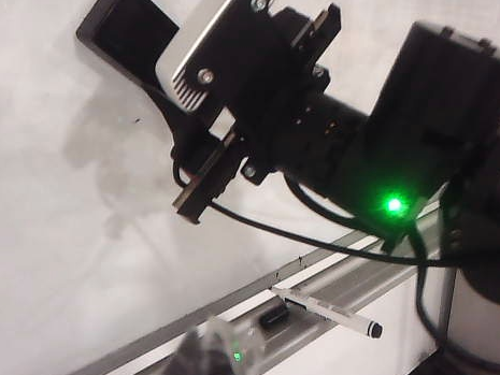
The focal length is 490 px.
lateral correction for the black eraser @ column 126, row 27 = left
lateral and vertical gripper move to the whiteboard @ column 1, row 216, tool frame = left 0.166 metres, then down 0.128 metres
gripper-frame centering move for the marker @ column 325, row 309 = right 0.086 metres, then down 0.307 metres
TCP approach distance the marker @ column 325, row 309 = 0.298 metres
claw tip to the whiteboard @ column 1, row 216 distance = 0.299 metres
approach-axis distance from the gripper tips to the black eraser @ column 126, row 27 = 0.270 metres
